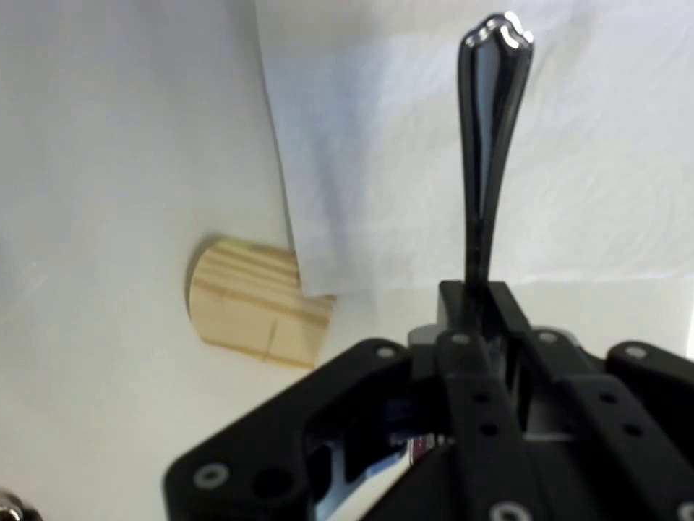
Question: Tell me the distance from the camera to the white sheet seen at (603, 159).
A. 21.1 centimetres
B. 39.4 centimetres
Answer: A

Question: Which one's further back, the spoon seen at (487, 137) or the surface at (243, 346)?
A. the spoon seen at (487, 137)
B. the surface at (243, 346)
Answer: B

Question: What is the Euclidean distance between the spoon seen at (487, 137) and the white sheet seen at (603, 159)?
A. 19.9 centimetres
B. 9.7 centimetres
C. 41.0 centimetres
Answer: B

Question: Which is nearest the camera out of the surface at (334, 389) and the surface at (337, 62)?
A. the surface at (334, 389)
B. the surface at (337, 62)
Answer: A

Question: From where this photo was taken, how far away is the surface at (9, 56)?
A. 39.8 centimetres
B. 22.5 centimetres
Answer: B

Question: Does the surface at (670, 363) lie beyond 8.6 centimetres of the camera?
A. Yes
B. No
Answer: A

